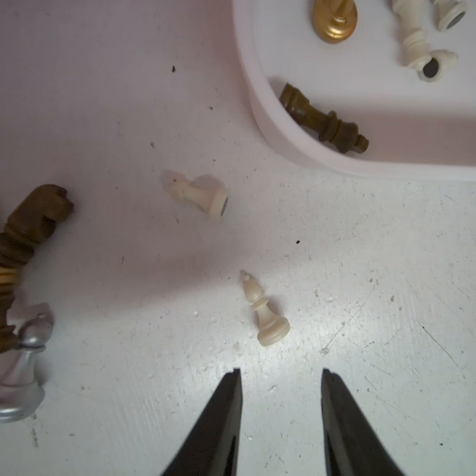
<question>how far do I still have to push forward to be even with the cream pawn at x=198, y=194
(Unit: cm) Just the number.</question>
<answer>7.2</answer>
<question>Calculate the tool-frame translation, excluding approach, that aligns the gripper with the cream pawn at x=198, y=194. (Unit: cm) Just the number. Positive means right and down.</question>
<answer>(-4.2, -4.3)</answer>
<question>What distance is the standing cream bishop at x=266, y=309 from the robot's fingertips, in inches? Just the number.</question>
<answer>2.4</answer>
